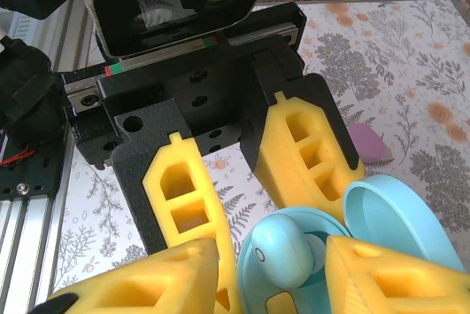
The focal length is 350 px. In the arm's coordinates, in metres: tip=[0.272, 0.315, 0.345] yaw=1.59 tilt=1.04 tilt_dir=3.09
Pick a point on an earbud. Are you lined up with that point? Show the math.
Earbud: at (280, 245)
Where the gripper would land, going straight down: (272, 253)
Offset right in the image ≈ 0.002 m
Offset up in the image ≈ 0.000 m
Image right, in the arm's axes = (cos(yaw), sin(yaw)) = (cos(1.59), sin(1.59)) = (-0.019, 1.000)
Image up, in the arm's axes = (-sin(yaw), cos(yaw)) = (-1.000, -0.019)
Move = offset right × image right + offset up × image up = 0.002 × (-0.019, 1.000) + 0.000 × (-1.000, -0.019) = (0.000, 0.002) m
Target = tip + move = (0.272, 0.315) + (0.000, 0.002) = (0.272, 0.317) m
Length of the move = √(0.000² + 0.002²) = 0.002 m
Lined up (within 0.02 m)? 0.002 < 0.02, so yes
